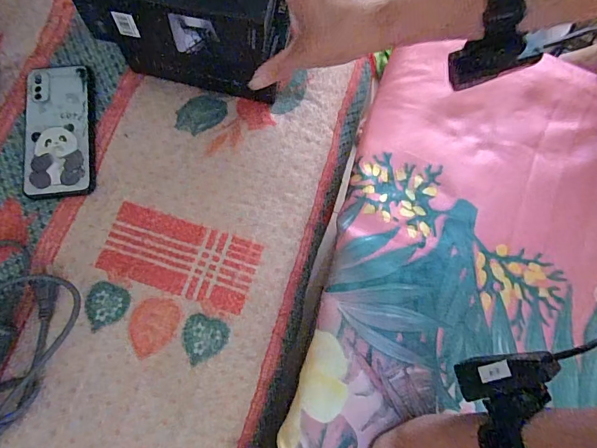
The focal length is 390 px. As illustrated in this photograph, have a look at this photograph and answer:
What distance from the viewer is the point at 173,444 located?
0.367m

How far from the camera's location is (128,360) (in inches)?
15.16

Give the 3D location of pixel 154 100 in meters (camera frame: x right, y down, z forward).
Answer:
(-0.173, -0.149, 0.453)

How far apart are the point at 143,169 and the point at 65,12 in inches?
9.12

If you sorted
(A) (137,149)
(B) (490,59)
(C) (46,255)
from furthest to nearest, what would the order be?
(A) (137,149) → (C) (46,255) → (B) (490,59)

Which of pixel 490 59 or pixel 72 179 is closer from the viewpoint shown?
pixel 490 59

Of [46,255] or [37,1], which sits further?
[37,1]

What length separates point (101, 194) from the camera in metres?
0.421

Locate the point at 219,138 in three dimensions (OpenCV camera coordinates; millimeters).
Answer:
(-93, -100, 450)

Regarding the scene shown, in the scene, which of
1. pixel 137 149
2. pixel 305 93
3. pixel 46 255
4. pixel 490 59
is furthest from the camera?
pixel 305 93

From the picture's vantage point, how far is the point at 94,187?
1.381ft

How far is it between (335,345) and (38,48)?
1.620 feet

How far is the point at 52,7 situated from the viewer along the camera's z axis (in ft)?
1.502

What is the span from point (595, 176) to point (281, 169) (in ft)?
1.232

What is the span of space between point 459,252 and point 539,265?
91 millimetres

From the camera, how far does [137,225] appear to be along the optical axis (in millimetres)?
421

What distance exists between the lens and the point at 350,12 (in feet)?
1.138

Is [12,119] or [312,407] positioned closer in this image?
[312,407]

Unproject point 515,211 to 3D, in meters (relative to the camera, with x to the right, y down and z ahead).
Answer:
(0.243, -0.014, 0.468)

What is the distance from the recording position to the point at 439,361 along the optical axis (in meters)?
0.411

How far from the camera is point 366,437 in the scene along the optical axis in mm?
388

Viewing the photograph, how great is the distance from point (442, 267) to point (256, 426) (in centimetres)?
26.2

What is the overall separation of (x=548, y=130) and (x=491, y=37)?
212 millimetres
